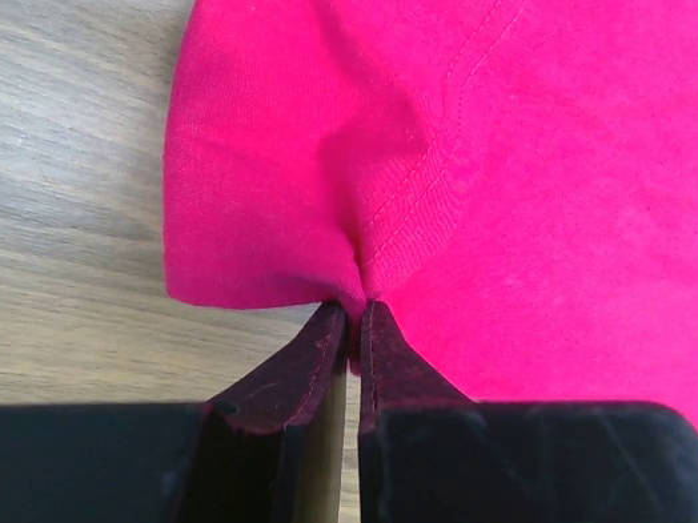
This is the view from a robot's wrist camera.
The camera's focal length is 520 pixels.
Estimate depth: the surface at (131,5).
0.122 meters.
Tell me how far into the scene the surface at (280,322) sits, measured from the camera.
0.169 meters.
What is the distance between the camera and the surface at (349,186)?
0.154 meters.
